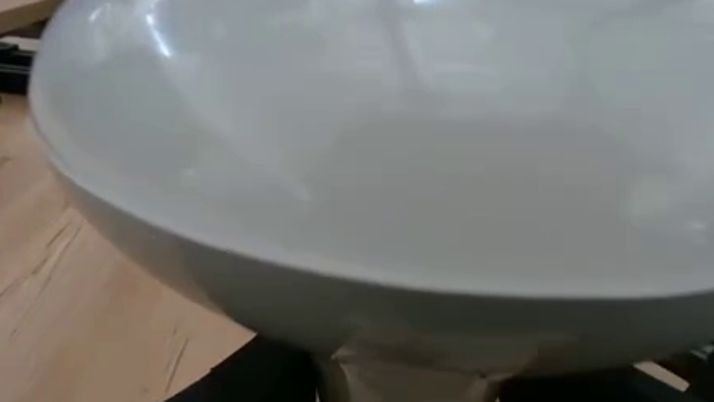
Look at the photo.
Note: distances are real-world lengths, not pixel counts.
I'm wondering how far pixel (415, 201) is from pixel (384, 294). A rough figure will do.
approx. 10 mm
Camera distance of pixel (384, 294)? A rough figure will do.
approx. 44 mm
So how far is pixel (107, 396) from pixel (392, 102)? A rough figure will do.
approx. 209 mm
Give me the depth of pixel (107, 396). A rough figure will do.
approx. 211 mm
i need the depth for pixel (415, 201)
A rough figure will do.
approx. 49 mm
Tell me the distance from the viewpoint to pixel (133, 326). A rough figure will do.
approx. 249 mm
